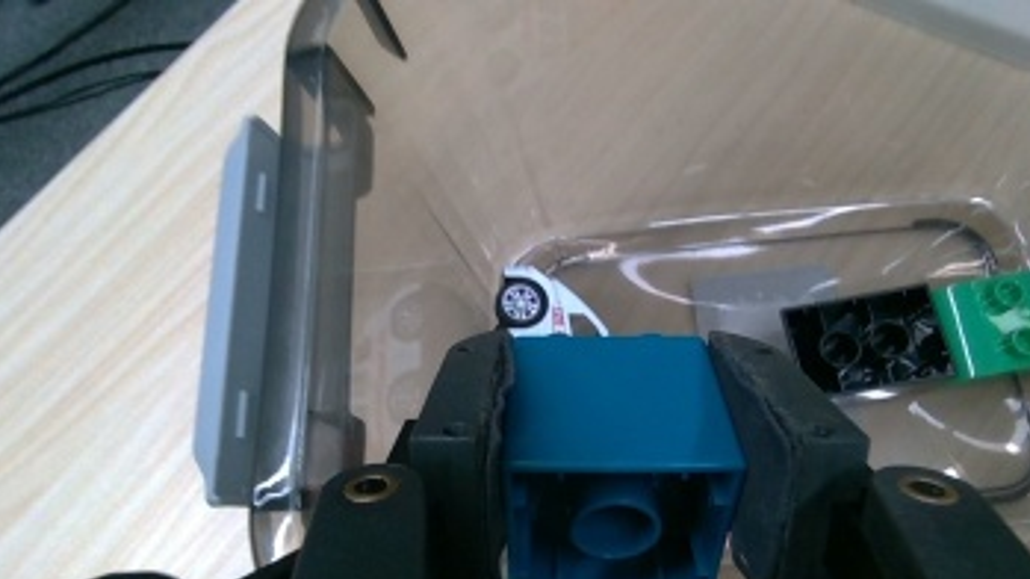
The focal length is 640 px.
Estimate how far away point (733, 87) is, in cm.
27.0
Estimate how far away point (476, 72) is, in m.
0.285
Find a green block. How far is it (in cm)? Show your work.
Pixel: (1019, 320)
Opposite edges: (1007, 272), (1025, 371)
Span in the image = √((1025 - 1007)² + (371 - 272)²) = 101 px
Physical span ≈ 3.2 cm
Depth = focal length · physical span / span in the image = 640 · 3.2 / 101 = 20.3 cm
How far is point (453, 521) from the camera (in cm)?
7.3
